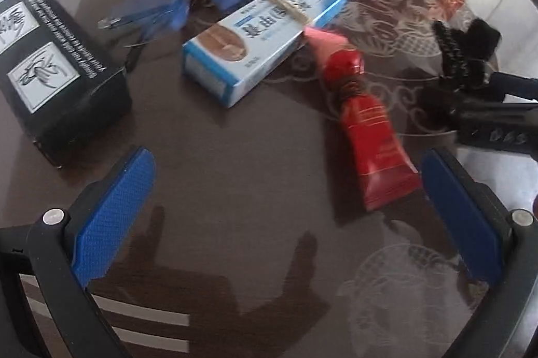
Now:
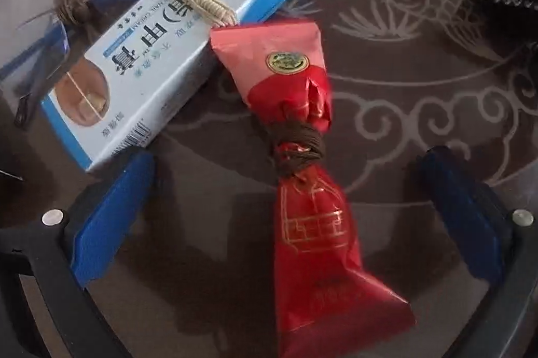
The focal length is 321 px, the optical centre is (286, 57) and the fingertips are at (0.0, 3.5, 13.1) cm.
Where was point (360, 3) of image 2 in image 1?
[361, 35]
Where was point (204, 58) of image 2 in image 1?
[295, 41]
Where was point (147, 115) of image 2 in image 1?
[268, 63]
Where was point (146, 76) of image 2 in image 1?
[269, 41]
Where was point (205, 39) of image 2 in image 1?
[300, 30]
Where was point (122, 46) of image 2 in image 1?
[248, 23]
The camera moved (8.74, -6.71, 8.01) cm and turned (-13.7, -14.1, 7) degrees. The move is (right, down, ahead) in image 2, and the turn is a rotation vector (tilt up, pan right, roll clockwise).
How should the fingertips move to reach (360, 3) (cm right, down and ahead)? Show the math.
In image 1: (361, 35)
Lens distortion: small
With the camera's turn undone = (361, 35) rotated by (13.7, 14.1, -7) degrees = (449, -67)
Parallax in x = 449 - 360 = 89 px
Pixels from centre = 449 - 286 = 163 px
Depth = (focal length * move right - pixels from centre * move ahead) / parallax = (321 * 8.74 - 163 * 8.01) / 89 = (2805.54 - 1305.63) / 89 = 1499.91 / 89 = 16.9 cm
Right of the camera = (x - centre x) * depth / focal length = (360 - 286) * 16.9 / 321 = 3.9 cm
Down from the camera = (y - centre y) * depth / focal length = (3 - 57) * 16.9 / 321 = -2.8 cm
From the fingertips = (right, down, depth) - fingertips = (3.9, -2.8, 16.9) - (0.0, 3.5, 13.1) = (3.9, -6.3, 3.8) cm
Between the fingers? no
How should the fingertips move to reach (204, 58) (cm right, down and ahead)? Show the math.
In image 1: (295, 41)
Lens distortion: small
With the camera's turn undone = (295, 41) rotated by (13.7, 14.1, -7) degrees = (371, -47)
Parallax in x = 371 - 204 = 167 px
Pixels from centre = 371 - 286 = 85 px
Depth = (focal length * move right - pixels from centre * move ahead) / parallax = (321 * 8.74 - 85 * 8.01) / 167 = (2805.54 - 680.85) / 167 = 2124.69 / 167 = 12.7 cm
Right of the camera = (x - centre x) * depth / focal length = (204 - 286) * 12.7 / 321 = -3.2 cm
Down from the camera = (y - centre y) * depth / focal length = (58 - 57) * 12.7 / 321 = 0.0 cm
From the fingertips = (right, down, depth) - fingertips = (-3.2, 0.0, 12.7) - (0.0, 3.5, 13.1) = (-3.2, -3.5, -0.4) cm
Between the fingers? no
